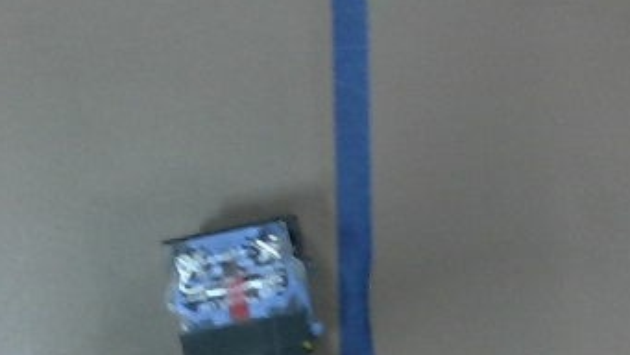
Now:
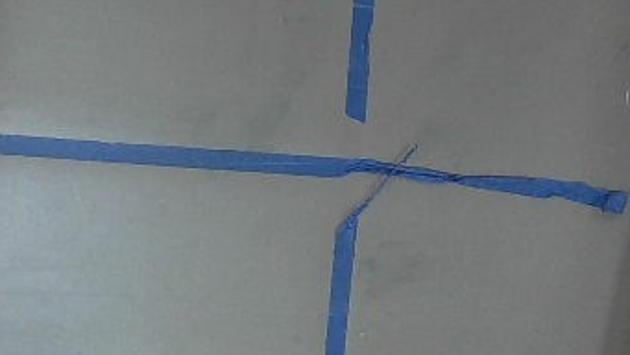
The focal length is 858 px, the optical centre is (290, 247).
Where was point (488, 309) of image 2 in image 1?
out of view
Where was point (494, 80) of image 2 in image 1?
out of view
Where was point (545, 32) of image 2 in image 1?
out of view
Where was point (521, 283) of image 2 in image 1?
out of view
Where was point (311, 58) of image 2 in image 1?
out of view
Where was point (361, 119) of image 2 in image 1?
out of view
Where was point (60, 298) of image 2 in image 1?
out of view
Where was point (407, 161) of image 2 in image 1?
out of view
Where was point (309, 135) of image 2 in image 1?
out of view
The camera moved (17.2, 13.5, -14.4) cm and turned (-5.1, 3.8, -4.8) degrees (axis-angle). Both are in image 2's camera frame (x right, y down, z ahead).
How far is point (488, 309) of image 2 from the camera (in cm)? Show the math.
Same point in image 1: out of view, so can't triangulate
Estimated depth ~ 42.7 cm
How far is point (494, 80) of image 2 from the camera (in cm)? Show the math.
Same point in image 1: out of view, so can't triangulate
Estimated depth ~ 40.5 cm
